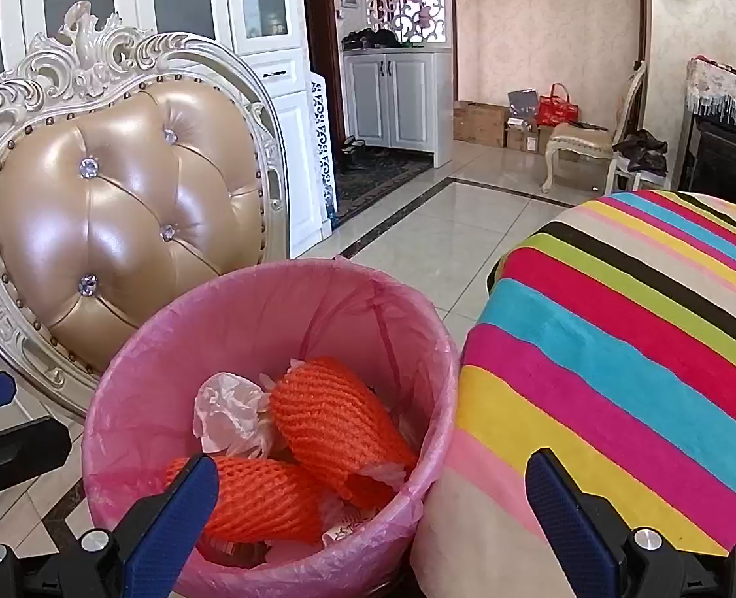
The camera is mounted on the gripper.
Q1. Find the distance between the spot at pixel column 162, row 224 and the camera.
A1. 0.444 meters

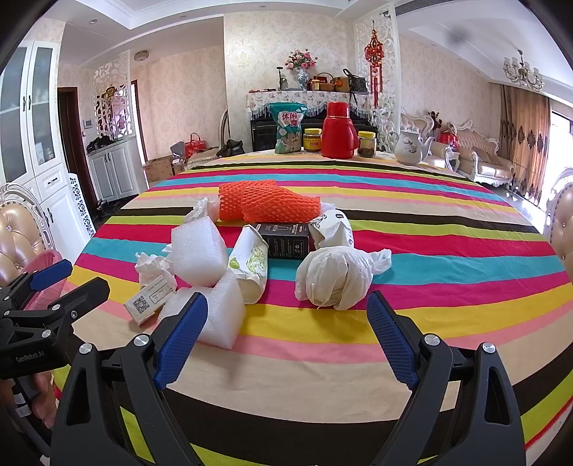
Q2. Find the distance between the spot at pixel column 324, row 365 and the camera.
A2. 0.174 meters

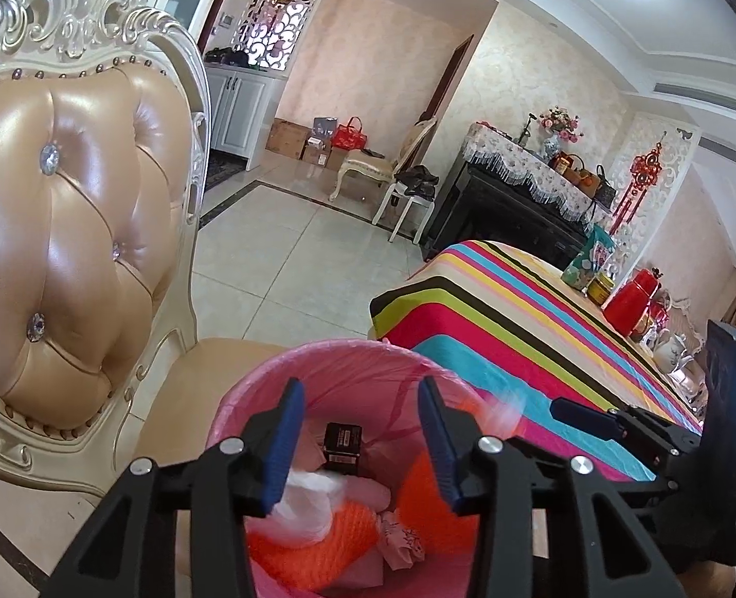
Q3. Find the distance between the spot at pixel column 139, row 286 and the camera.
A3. 0.295 meters

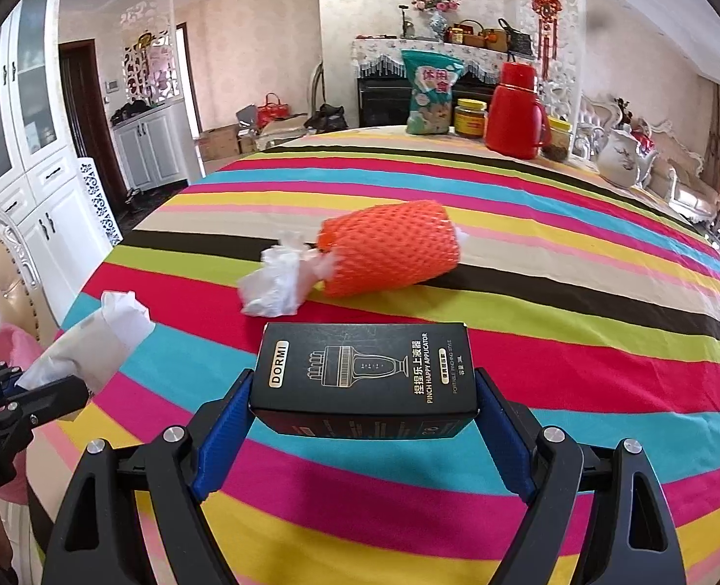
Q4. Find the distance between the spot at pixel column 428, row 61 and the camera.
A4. 0.567 meters

